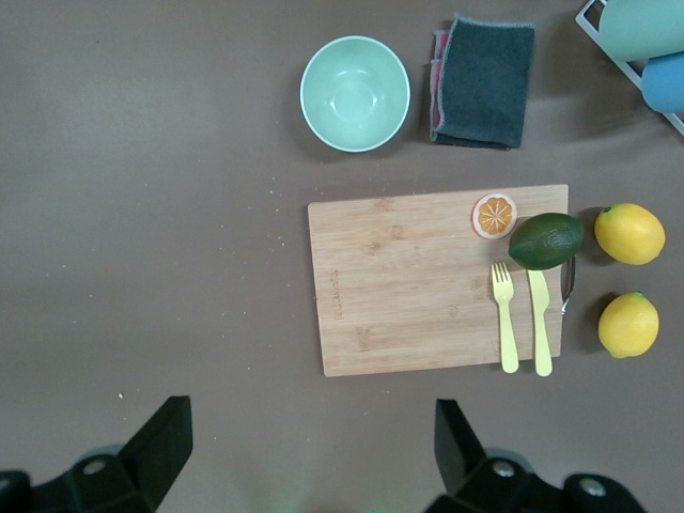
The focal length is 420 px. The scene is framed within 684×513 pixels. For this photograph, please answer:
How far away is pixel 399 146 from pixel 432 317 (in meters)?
0.23

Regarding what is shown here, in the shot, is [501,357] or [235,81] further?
[501,357]

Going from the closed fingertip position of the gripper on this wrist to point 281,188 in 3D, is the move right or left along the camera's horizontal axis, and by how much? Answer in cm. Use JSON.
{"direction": "left", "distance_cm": 6.9}

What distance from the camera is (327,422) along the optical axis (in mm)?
602

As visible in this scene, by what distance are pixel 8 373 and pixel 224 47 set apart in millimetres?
535

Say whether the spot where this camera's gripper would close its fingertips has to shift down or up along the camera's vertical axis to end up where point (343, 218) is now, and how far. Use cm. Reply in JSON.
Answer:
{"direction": "up", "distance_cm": 11.0}

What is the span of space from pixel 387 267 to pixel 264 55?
0.984ft

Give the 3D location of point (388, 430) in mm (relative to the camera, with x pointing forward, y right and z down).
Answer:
(607, 65, 253)

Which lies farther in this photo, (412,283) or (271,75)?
(412,283)

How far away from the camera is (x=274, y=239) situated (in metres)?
0.54

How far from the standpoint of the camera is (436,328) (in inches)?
22.05

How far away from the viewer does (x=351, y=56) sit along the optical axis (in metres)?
0.46

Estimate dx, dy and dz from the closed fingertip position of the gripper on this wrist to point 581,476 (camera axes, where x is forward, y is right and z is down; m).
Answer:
(-0.065, 0.068, -0.007)

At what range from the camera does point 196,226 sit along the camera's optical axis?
0.53 metres

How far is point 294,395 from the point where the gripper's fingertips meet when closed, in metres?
0.45

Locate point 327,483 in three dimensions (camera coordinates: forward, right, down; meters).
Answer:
(0.625, -0.026, 0.343)

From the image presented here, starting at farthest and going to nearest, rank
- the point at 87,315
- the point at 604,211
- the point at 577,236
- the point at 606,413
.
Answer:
the point at 606,413 → the point at 87,315 → the point at 604,211 → the point at 577,236

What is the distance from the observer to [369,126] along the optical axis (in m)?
0.49

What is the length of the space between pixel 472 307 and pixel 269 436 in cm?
34.7

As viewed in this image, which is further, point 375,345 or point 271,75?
point 375,345

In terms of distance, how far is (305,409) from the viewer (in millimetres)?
596

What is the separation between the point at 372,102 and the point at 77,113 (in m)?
0.36

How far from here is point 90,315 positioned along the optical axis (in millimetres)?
559

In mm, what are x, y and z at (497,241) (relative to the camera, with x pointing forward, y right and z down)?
(532, 197, -22)

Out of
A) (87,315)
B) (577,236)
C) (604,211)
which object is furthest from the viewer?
(87,315)

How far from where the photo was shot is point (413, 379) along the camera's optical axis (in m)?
0.59

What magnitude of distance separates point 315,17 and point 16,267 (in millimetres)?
501
